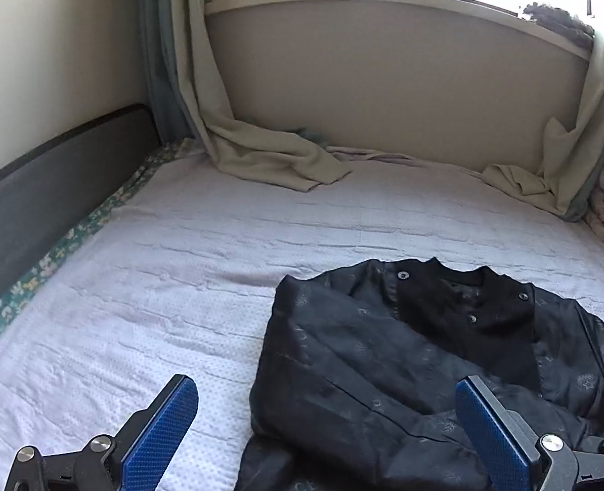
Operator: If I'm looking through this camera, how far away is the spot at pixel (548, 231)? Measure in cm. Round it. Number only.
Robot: 58
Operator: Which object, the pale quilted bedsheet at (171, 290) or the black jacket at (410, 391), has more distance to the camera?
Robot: pale quilted bedsheet
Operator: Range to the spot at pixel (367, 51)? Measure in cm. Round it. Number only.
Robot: 76
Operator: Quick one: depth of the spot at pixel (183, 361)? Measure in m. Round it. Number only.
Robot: 0.34
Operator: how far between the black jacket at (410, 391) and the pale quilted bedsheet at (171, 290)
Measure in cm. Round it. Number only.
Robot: 37
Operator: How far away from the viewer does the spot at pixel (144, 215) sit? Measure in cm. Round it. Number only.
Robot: 67
